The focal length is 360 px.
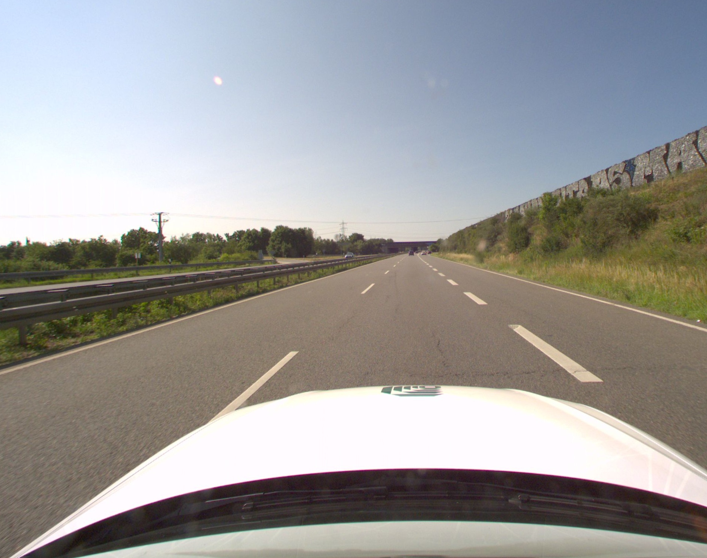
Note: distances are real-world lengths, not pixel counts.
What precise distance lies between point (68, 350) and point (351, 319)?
16.2 feet

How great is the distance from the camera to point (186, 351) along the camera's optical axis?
650cm

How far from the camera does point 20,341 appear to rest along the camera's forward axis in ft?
25.3

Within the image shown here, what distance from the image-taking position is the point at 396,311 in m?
9.23

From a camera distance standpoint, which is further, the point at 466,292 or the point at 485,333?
the point at 466,292

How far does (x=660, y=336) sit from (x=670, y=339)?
0.17 metres

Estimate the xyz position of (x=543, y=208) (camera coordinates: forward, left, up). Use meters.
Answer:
(31.07, -17.69, 6.36)

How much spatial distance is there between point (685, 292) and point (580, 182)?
2513 cm

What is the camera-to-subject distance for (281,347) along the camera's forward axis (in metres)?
6.21

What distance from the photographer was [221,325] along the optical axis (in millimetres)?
8722

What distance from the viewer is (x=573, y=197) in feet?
87.4

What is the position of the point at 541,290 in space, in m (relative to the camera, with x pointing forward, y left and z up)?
(12.63, -6.98, -0.45)

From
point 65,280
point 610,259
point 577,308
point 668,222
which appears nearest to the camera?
point 577,308

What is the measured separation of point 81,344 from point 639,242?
20434mm

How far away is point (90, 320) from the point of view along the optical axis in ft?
31.8

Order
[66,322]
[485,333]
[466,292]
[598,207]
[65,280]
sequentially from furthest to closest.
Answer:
[65,280] > [598,207] > [466,292] > [66,322] > [485,333]

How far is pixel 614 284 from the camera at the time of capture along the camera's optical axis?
34.2 ft

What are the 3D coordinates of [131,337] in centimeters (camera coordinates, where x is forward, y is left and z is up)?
(796, 423, -109)

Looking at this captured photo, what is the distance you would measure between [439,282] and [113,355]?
45.1 feet

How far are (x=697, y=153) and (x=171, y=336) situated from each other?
943 inches

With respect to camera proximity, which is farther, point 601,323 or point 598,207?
point 598,207

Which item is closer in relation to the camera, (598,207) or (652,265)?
(652,265)

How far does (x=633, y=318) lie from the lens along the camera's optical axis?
7144 mm
